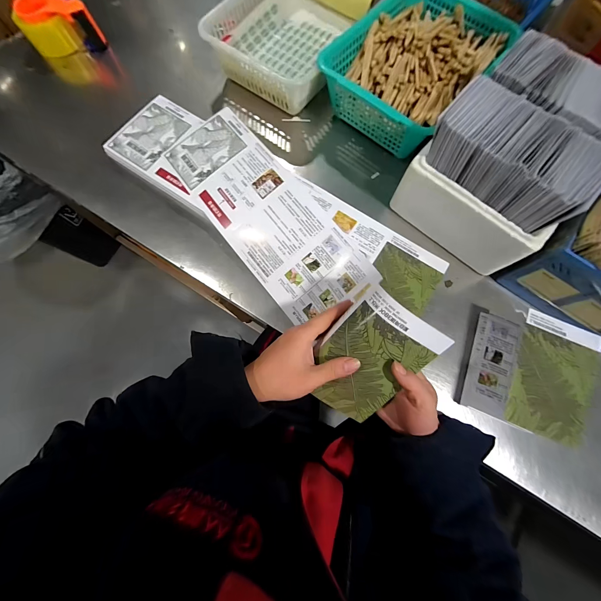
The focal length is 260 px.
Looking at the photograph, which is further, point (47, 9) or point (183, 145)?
point (47, 9)

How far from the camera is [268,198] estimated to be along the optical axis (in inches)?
18.65

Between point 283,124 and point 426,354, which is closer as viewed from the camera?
point 426,354

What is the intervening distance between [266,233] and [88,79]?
746mm

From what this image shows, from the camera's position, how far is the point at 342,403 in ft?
1.129

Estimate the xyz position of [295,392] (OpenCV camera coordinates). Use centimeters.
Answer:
(-0.6, 10.4, 29.8)

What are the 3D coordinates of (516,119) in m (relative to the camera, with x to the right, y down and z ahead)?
(0.300, -0.250, 0.364)

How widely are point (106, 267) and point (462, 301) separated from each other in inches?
62.07

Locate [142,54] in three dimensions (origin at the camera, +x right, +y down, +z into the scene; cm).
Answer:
(-55.1, -85.7, 91.5)

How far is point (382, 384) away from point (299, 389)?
10.4 cm

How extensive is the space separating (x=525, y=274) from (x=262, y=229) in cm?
44.7

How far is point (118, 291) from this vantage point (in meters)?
1.451

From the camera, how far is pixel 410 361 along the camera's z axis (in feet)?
0.993

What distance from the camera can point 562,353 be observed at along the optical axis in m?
0.369

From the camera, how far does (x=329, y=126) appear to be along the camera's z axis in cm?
59.2

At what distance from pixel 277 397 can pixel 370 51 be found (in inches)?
26.30

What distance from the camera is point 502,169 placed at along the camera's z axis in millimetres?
353

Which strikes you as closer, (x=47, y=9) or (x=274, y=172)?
(x=274, y=172)

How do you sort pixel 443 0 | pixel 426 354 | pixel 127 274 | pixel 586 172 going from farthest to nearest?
pixel 127 274
pixel 443 0
pixel 586 172
pixel 426 354

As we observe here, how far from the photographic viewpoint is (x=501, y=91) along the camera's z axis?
37.3 centimetres

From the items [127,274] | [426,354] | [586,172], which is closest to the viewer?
[426,354]

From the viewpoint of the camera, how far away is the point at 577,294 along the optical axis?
1.302 feet

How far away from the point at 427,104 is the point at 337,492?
0.687 metres
